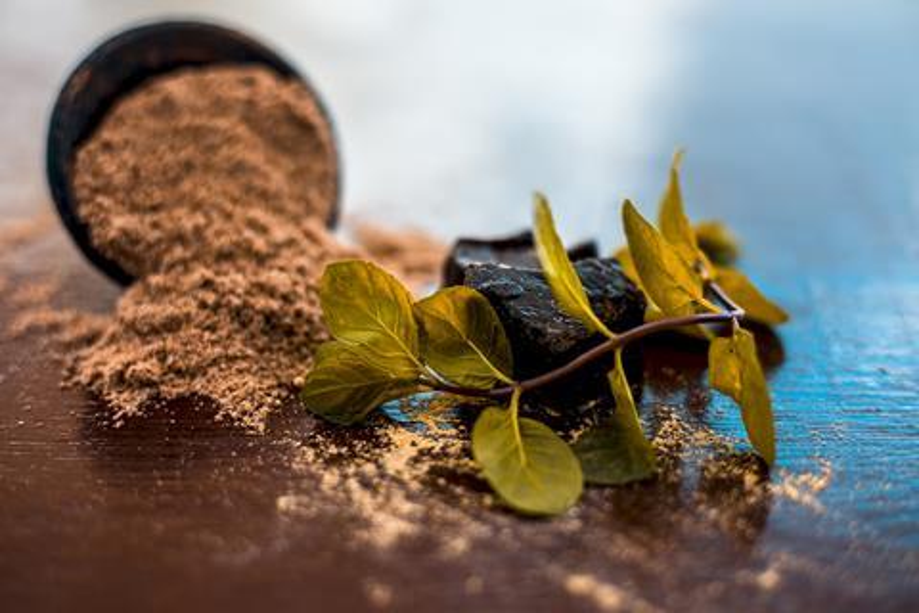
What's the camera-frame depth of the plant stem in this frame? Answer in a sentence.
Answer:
The distance between the camera and the plant stem comes out to 36.5cm.
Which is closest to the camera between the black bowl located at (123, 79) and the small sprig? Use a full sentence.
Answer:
For the black bowl located at (123, 79) versus the small sprig, closer to the camera is the small sprig.
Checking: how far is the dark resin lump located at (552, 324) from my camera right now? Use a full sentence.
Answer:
Along the camera's viewing axis, the dark resin lump located at (552, 324) is 37.4cm out.
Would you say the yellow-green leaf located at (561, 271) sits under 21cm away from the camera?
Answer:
No.
